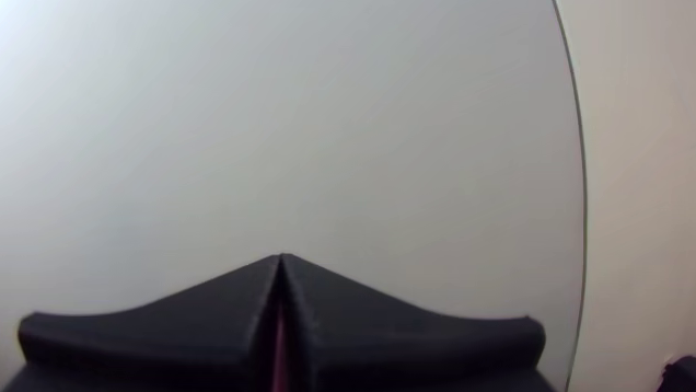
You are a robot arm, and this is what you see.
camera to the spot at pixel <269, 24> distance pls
About 24 in.
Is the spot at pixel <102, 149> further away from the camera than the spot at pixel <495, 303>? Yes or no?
No.
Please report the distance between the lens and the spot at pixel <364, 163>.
About 26 in.
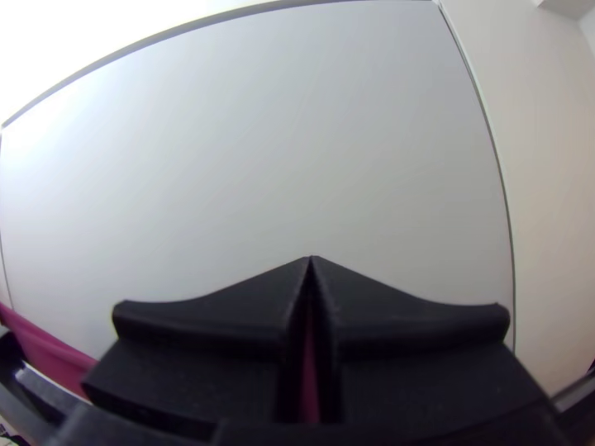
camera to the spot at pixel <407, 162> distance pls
About 25 in.
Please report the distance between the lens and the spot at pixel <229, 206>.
About 26 in.
